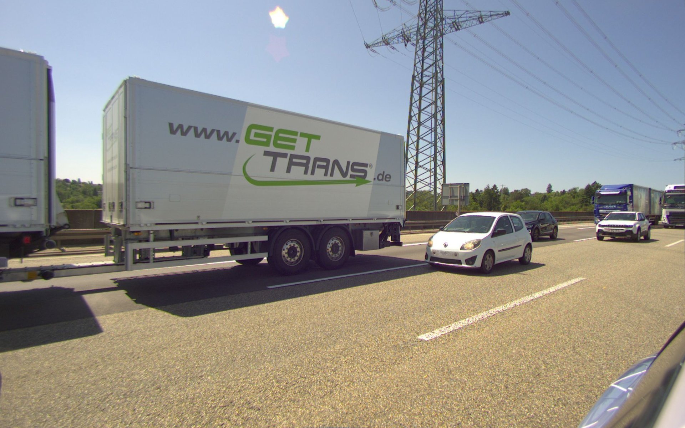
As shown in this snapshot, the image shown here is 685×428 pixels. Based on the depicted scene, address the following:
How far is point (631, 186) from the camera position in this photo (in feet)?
104

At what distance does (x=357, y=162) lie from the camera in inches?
369

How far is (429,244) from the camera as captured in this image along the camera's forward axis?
9.19m

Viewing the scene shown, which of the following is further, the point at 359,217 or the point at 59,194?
the point at 359,217

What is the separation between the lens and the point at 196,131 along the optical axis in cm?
663

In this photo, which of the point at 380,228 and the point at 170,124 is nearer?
the point at 170,124

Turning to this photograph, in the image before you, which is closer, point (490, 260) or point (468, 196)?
point (490, 260)

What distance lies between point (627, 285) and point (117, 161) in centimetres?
1012

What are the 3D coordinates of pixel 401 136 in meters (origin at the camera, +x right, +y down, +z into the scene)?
(1.87, -2.11, 10.48)

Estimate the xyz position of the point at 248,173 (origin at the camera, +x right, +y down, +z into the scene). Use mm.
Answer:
(-1852, -729, 7295)

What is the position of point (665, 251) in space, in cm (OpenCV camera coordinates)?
(1213, 148, 1312)

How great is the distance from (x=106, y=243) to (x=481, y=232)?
28.5ft

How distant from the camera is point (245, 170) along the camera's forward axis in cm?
726

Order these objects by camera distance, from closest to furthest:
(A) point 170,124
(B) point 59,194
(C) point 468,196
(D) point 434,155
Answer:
1. (B) point 59,194
2. (A) point 170,124
3. (C) point 468,196
4. (D) point 434,155

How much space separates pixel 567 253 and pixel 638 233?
8.30 metres

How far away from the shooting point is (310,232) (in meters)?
9.02

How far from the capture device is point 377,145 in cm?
983

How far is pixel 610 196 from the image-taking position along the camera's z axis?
109 ft

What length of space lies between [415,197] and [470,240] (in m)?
56.8

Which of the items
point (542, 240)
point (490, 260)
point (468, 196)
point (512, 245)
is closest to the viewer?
point (490, 260)

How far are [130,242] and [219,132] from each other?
2.53 metres

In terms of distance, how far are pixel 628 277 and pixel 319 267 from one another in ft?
23.5

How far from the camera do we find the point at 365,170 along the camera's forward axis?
956 centimetres
